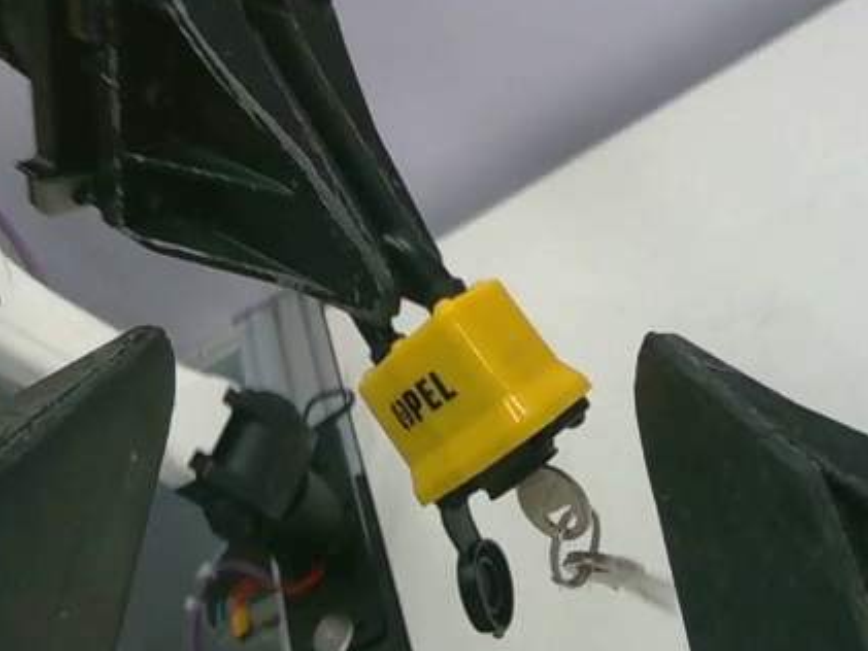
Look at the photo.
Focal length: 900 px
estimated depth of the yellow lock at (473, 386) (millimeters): 191
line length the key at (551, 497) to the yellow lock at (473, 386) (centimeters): 3.6
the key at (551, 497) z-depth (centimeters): 20.4
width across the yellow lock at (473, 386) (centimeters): 4.2
